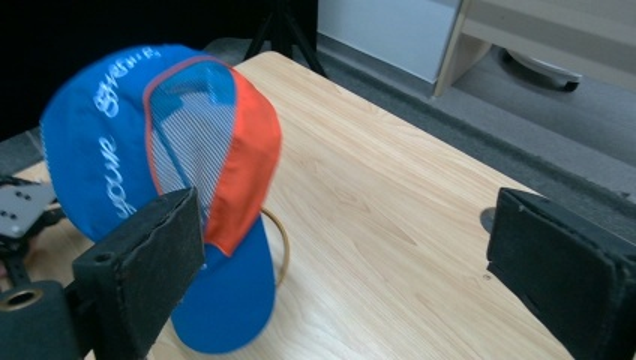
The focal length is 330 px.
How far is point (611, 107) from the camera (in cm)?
153.4
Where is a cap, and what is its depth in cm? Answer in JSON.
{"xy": [152, 150], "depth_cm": 18.8}
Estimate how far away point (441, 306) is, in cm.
35.3
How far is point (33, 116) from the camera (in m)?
1.280
